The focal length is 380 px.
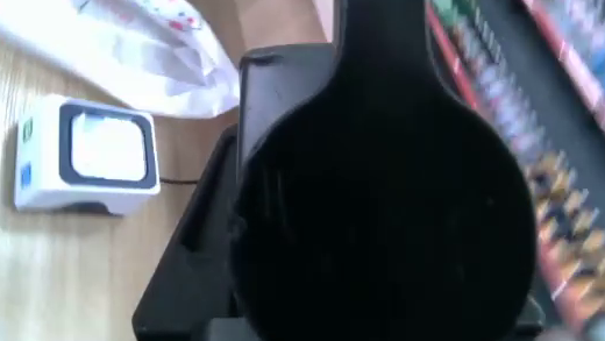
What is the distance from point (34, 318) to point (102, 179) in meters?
0.12

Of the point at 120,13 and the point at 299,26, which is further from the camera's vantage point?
the point at 299,26

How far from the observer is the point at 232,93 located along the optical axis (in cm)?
54.2

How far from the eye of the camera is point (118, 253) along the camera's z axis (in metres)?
0.38

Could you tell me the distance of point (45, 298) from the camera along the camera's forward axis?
0.31 m

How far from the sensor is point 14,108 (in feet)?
1.13

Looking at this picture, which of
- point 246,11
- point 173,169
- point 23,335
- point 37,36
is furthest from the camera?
point 246,11

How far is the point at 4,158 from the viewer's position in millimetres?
322

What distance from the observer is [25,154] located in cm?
31.7

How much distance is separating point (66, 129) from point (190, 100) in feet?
0.61

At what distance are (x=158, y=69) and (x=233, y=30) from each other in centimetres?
26.2

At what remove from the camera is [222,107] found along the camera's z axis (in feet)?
1.70

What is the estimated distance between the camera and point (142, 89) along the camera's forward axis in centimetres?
44.3

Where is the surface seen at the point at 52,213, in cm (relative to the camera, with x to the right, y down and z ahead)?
(-23.4, 4.1, 33.9)

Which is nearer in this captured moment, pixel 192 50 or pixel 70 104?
pixel 70 104

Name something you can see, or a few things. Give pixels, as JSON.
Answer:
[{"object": "dark bottle", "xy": [392, 214]}]

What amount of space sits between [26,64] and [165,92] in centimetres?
17.1

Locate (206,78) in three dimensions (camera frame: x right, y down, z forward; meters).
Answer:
(-0.147, -0.142, 0.565)
